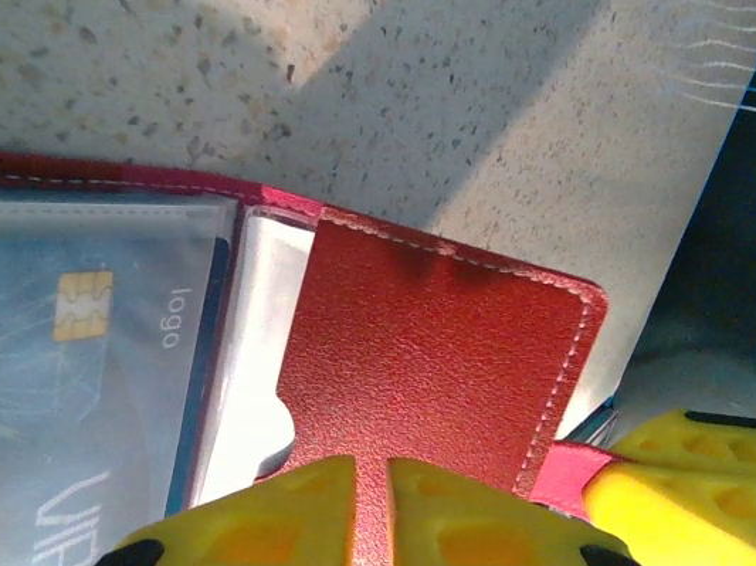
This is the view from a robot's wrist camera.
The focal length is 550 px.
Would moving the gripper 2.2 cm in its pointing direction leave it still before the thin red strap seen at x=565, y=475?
yes
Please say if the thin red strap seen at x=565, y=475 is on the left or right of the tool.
right
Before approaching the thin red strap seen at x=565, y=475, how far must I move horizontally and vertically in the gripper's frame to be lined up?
4.9 cm right; 3.3 cm down
